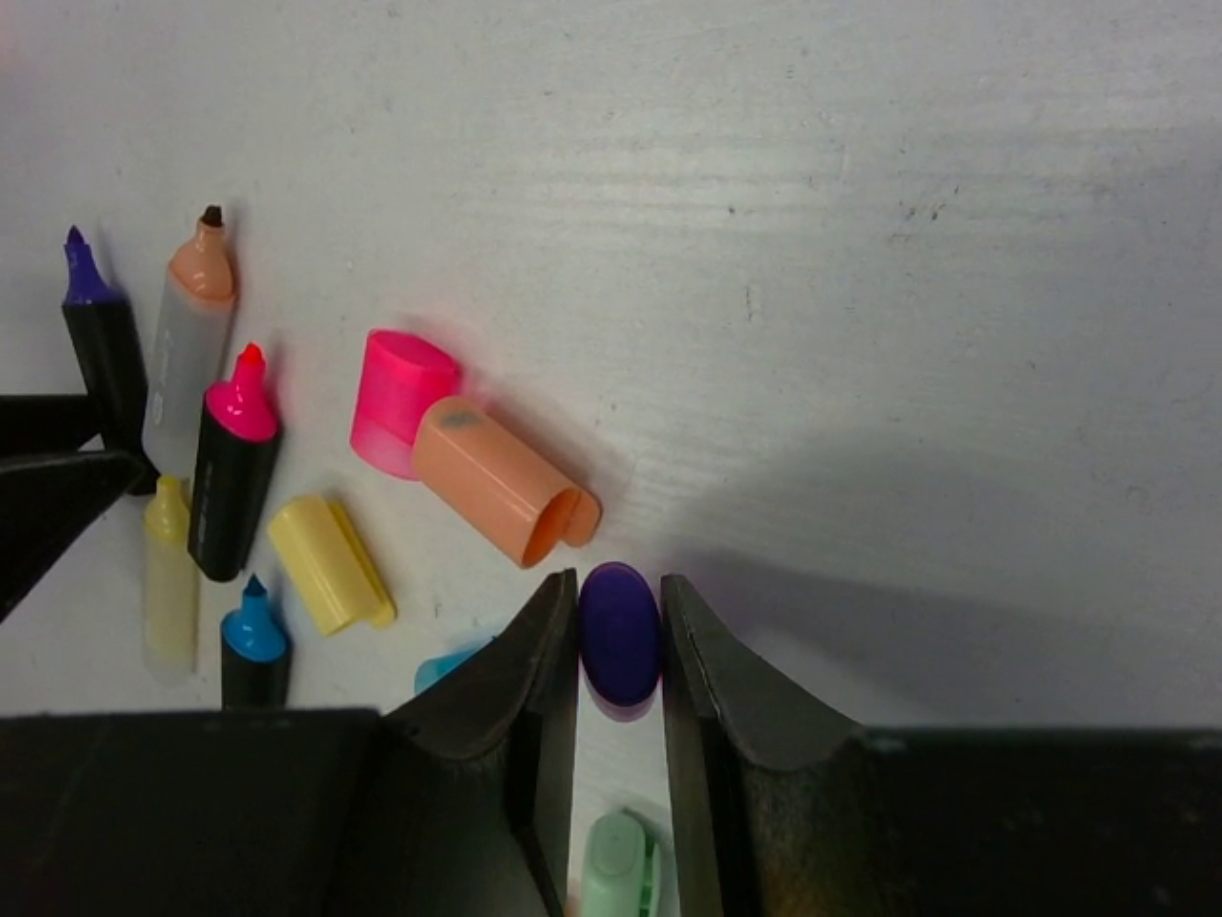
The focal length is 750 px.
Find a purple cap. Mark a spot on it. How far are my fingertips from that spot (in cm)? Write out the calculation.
Where the fingertips would meet: pixel (619, 560), depth ≈ 14.9 cm
Purple cap: pixel (617, 610), depth ≈ 13.2 cm
Forward = object depth - fingertip depth = 13.2 - 14.9 = -1.7 cm
Right of the fingertips ≈ 0.0 cm
Down from the fingertips ≈ 0.7 cm
Distance = sqrt(forward^2 + right^2 + down^2) = sqrt((-1.7)^2 + 0.0^2 + 0.7^2) = 1.8 cm
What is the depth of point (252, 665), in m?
0.256
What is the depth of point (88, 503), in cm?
26.5
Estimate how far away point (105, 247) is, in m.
0.273
